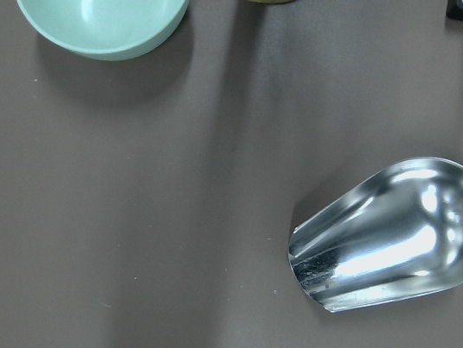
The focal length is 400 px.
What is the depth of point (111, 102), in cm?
33.5
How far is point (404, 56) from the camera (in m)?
0.328
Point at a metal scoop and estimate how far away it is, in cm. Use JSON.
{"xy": [395, 233], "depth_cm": 29.9}
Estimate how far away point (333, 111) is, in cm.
32.8
